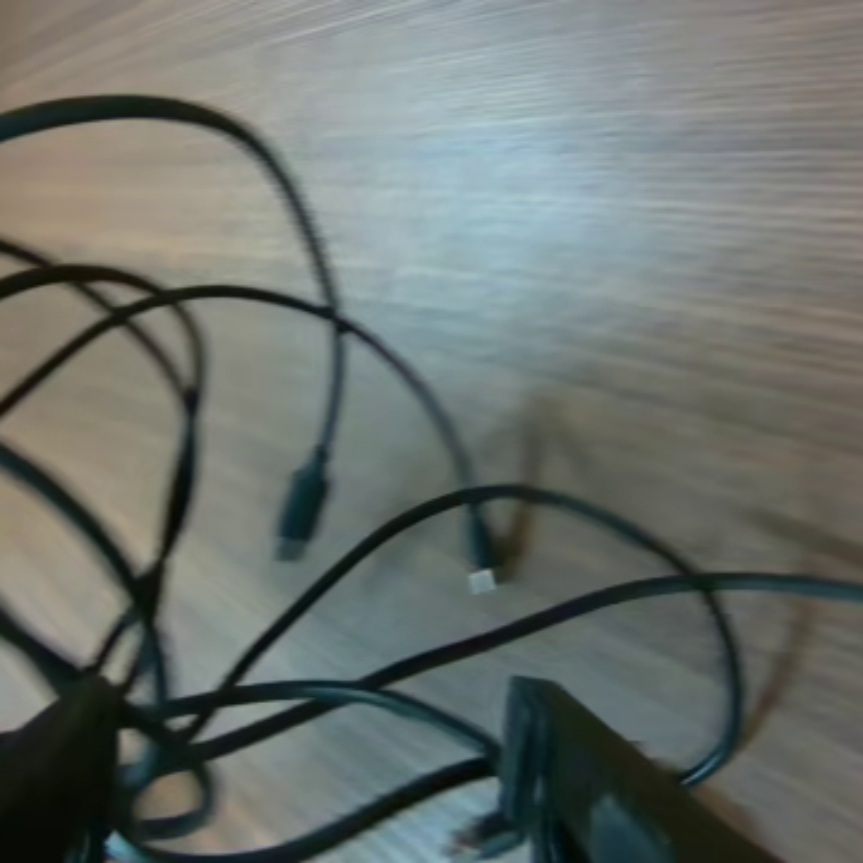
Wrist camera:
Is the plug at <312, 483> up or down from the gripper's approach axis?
It's down.

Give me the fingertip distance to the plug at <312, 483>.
The plug at <312, 483> is 20.9 cm away.

